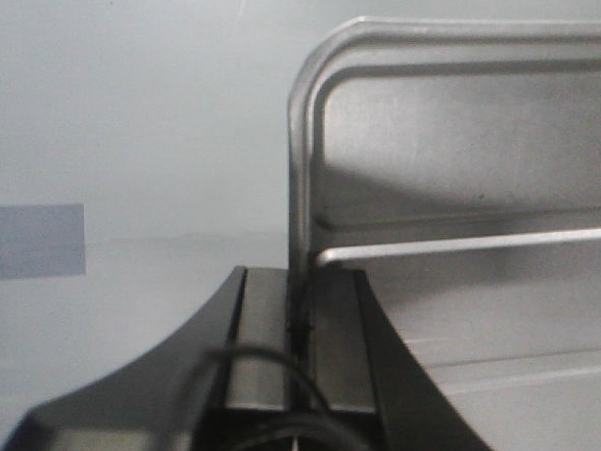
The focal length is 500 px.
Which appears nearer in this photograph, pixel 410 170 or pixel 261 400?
pixel 261 400

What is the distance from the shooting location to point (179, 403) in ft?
0.213

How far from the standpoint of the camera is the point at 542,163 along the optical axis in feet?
0.504

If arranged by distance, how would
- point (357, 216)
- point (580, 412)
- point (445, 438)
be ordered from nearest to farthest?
1. point (445, 438)
2. point (357, 216)
3. point (580, 412)

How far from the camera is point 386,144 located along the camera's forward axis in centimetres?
14.0

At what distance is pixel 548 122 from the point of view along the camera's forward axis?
14.9 centimetres

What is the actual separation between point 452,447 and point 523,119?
111 mm

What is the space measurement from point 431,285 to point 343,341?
79 millimetres

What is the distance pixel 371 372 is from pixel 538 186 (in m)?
0.103

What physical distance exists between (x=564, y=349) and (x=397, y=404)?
0.446 feet

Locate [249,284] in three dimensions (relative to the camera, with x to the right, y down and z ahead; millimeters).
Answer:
(-11, 13, 113)

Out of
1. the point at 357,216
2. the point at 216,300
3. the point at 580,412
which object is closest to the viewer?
the point at 216,300

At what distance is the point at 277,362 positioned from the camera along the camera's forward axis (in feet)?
0.272

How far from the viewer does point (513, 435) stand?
25.5 centimetres

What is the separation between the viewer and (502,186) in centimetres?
15.4

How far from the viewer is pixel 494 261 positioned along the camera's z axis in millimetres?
159

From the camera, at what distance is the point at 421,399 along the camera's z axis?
75mm

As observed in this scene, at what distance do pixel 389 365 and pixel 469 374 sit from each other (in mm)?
119

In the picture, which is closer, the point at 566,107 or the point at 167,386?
the point at 167,386

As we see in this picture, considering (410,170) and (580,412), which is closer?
(410,170)

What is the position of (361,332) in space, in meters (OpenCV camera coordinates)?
(0.011, 0.019, 0.093)

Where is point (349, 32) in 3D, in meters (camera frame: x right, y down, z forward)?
(0.011, -0.045, 0.117)
